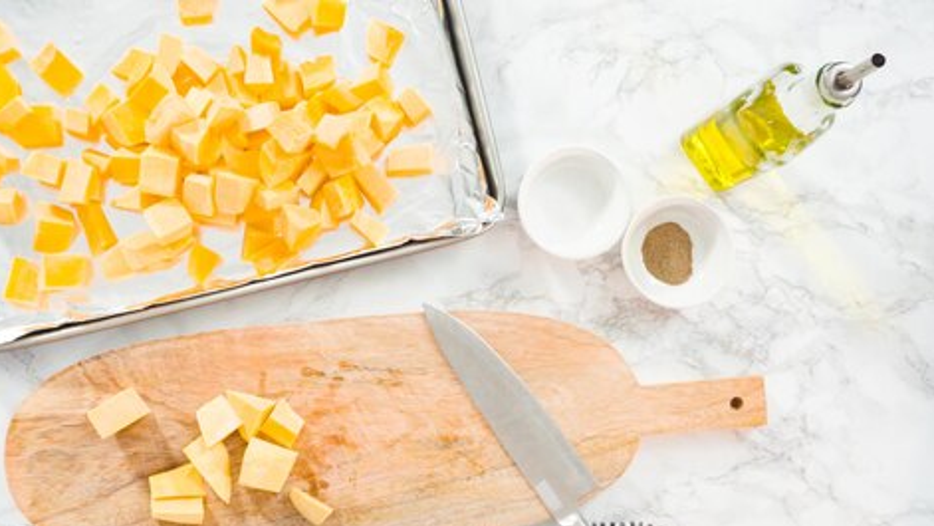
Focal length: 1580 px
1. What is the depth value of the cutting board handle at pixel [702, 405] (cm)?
Its depth is about 121 cm.
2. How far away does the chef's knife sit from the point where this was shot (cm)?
Roughly 120 cm.
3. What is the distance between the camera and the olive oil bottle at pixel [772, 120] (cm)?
It's 117 cm away.
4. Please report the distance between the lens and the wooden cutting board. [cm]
I'd say 120 cm.
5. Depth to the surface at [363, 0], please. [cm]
That's 120 cm.
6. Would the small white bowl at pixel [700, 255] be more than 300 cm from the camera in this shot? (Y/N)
N
